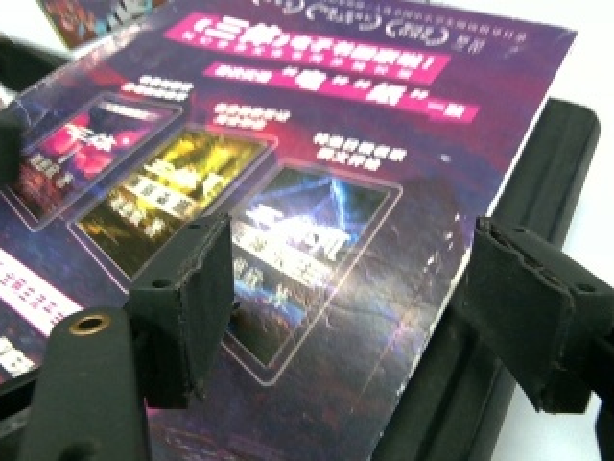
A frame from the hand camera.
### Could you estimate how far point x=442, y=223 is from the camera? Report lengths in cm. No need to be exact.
11

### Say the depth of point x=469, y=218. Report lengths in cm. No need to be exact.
11

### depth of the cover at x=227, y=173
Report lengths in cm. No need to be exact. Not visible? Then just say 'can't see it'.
14

